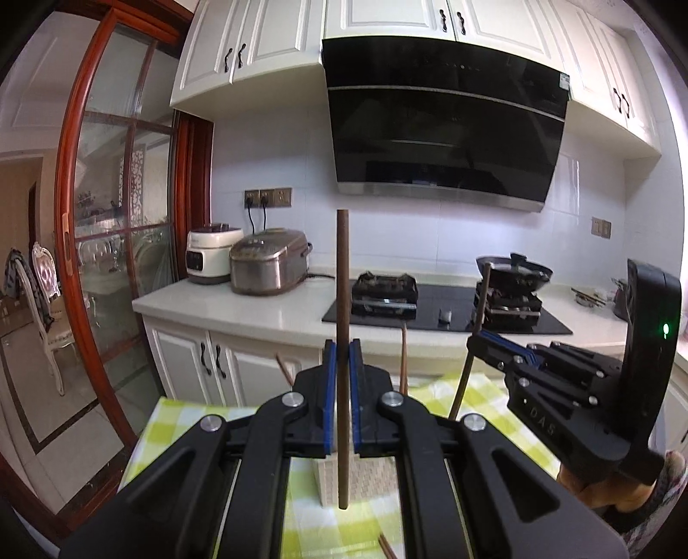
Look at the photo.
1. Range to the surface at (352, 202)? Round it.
approx. 113 centimetres
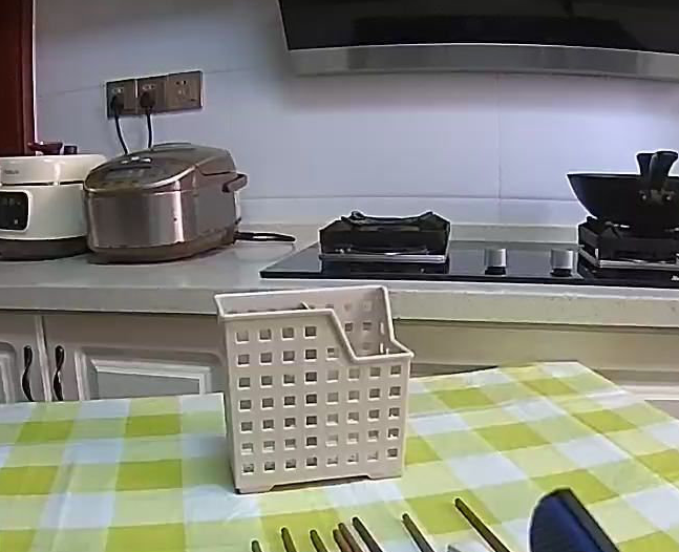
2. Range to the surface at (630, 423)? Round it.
approx. 62 centimetres
